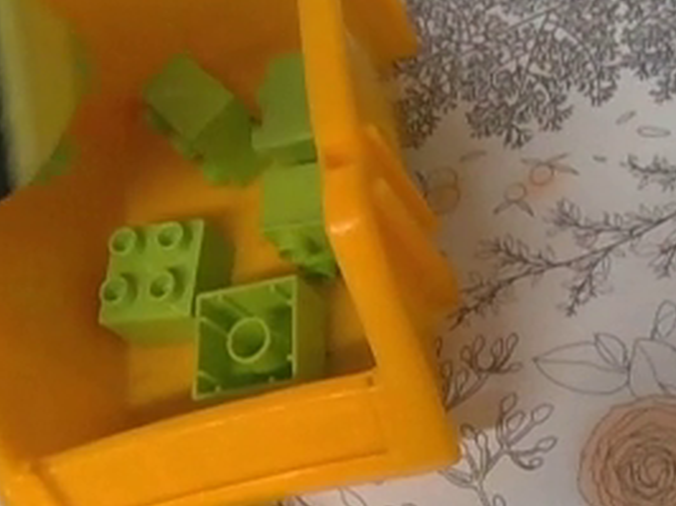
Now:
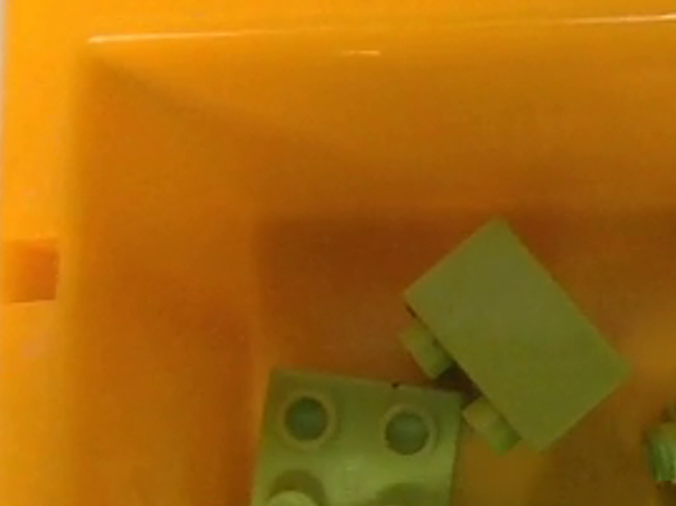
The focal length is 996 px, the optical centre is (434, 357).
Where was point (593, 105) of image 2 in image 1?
out of view
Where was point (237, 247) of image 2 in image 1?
[84, 113]
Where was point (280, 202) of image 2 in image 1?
[98, 85]
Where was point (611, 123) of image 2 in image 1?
out of view
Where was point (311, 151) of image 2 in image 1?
[77, 30]
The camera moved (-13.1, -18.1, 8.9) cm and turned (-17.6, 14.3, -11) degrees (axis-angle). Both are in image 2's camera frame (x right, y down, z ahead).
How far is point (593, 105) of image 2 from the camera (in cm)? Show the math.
Match in image 1: out of view, so can't triangulate
Estimated depth ≈ 12.2 cm
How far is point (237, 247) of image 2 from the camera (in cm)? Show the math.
Match in image 1: (84, 113)
Lens distortion: small
With the camera's turn undone = (84, 113) rotated by (17.6, -14.3, 11) degrees = (-210, -431)
Shift in y = -431 − 247 = -678 px
Pixels from centre = -431 − 357 = -788 px
Depth = (focal length × move down − pixels from centre × move ahead) ÷ shift = (996 × (-18.1) − (-788) × 8.9) ÷ (-678) = (-18027.6 − (-7013.2)) ÷ (-678) = -11014.4 ÷ (-678) = 16.2 cm
